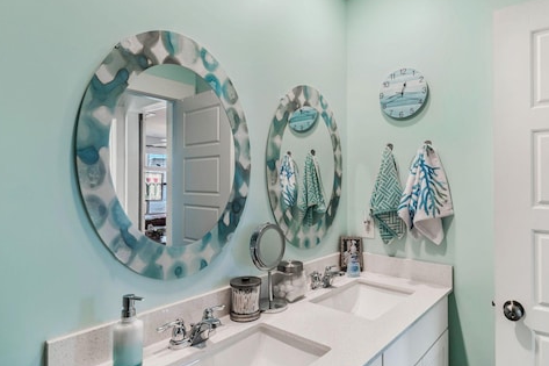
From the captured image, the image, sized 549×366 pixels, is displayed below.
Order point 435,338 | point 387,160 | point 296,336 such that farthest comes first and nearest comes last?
point 387,160 > point 435,338 > point 296,336

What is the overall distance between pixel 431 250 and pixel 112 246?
1.45 metres

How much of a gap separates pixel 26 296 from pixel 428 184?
158cm

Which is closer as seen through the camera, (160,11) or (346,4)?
(160,11)

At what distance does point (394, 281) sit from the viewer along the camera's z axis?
174cm

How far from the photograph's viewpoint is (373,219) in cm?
192

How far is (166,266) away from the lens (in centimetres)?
116

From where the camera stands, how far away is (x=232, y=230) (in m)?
1.36

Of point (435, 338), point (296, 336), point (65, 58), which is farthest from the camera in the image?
point (435, 338)

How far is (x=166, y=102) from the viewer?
47.1 inches

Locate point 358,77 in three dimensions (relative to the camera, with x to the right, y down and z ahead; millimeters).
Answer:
(506, -633, 1995)

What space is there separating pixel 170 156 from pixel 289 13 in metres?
0.96

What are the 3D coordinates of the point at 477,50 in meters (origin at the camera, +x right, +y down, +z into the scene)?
(0.98, -0.63, 1.54)

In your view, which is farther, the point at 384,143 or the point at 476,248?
the point at 384,143

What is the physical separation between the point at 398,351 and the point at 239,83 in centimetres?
119

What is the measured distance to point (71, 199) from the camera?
99cm

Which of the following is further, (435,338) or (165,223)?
(435,338)

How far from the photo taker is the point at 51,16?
955 mm

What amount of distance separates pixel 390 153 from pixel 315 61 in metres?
0.65

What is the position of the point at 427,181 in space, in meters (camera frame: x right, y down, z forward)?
(0.76, -0.01, 1.63)

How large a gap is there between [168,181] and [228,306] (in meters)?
0.53

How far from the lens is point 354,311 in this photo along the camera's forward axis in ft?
5.70

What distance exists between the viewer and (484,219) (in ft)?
5.02
